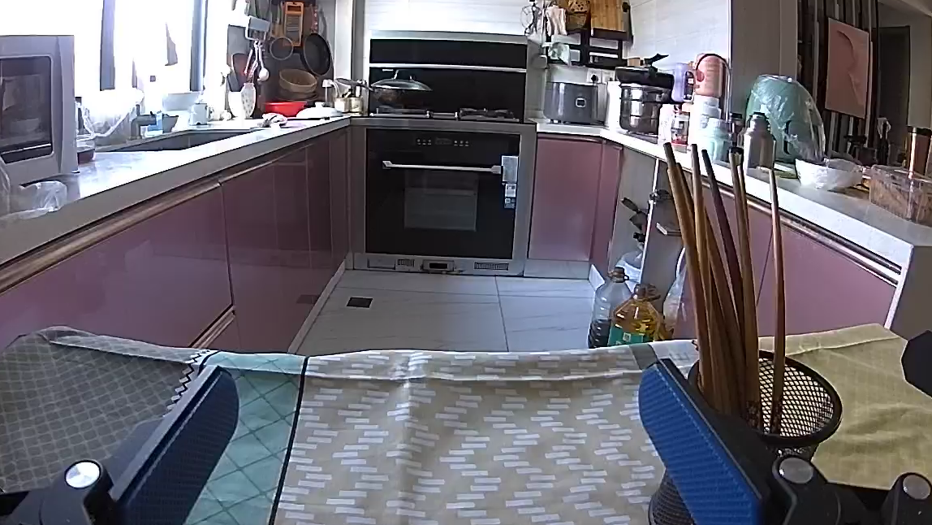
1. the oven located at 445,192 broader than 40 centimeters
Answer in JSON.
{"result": true}
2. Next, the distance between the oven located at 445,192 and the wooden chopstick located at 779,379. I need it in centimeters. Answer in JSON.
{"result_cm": 223.5}
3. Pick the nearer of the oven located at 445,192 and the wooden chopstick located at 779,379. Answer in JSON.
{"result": "wooden chopstick"}
